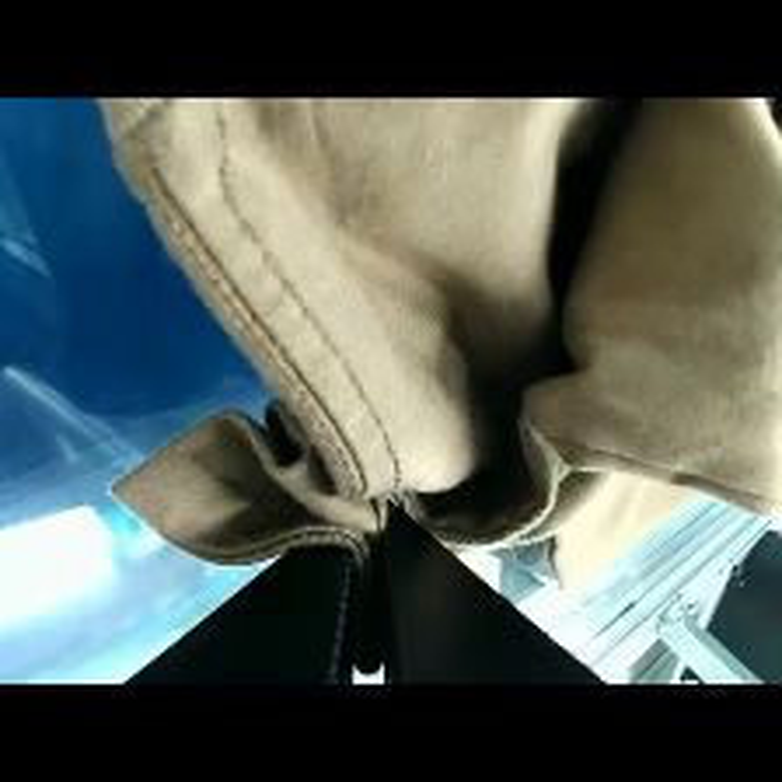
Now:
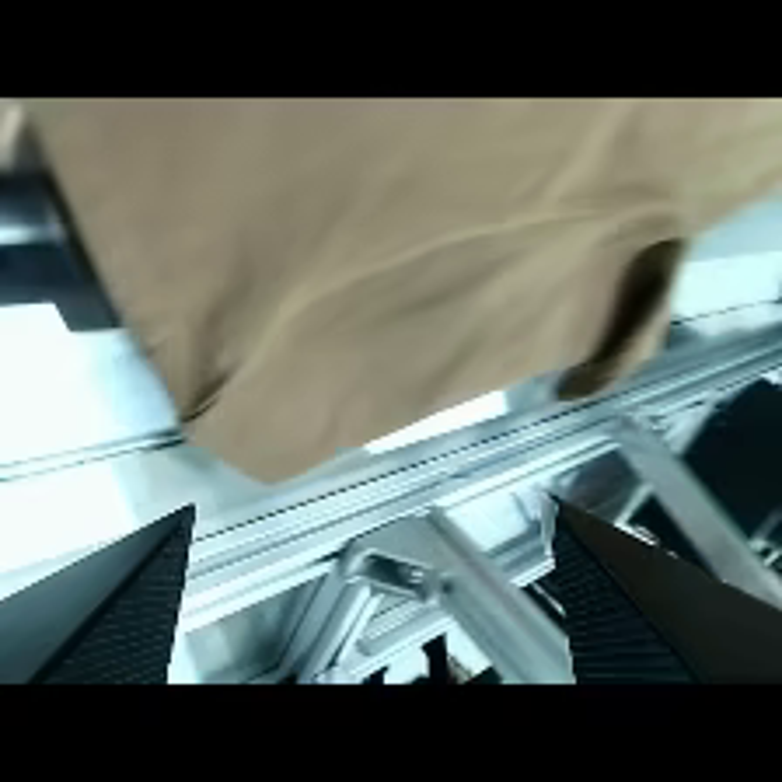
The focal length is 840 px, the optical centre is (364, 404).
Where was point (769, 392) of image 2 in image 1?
[772, 549]
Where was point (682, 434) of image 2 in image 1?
[707, 603]
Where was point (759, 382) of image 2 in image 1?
[760, 541]
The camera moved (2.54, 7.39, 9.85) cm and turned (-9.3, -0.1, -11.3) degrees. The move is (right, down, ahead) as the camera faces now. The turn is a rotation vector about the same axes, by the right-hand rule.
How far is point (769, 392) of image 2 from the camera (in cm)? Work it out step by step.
In image 1: (772, 549)
Lens distortion: small
Without the rotation = (772, 549) rotated by (9.3, 0.1, 11.3) degrees = (743, 487)
Shift in y = 487 - 392 = 95 px
Pixels from centre = 487 - 404 = 83 px
Depth = (focal length × move down - pixels from centre × move ahead) / shift = (840 × 7.39 - 83 × 9.85) / 95 = (6207.6 - 817.55) / 95 = 5390.05 / 95 = 56.7 cm
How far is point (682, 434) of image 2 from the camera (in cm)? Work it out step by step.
In image 1: (707, 603)
Lens distortion: small
Without the rotation = (707, 603) rotated by (9.3, 0.1, 11.3) degrees = (667, 525)
Shift in y = 525 - 434 = 91 px
Pixels from centre = 525 - 404 = 121 px
Depth = (focal length × move down - pixels from centre × move ahead) / shift = (840 × 7.39 - 121 × 9.85) / 91 = (6207.6 - 1191.85) / 91 = 5015.75 / 91 = 55.1 cm
